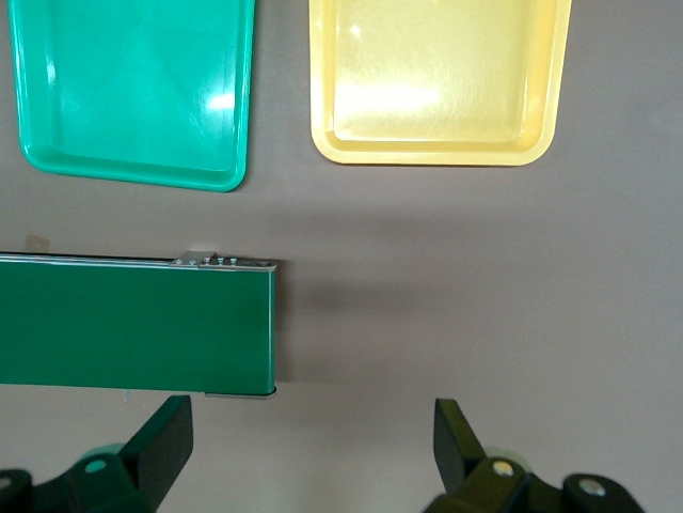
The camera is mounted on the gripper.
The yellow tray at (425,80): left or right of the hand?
right
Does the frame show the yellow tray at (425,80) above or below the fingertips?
above
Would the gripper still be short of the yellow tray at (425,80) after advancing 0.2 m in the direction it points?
yes
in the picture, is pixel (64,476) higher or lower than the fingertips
lower
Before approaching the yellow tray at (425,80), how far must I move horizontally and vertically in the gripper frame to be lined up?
0.104 m to the right, then 0.222 m up
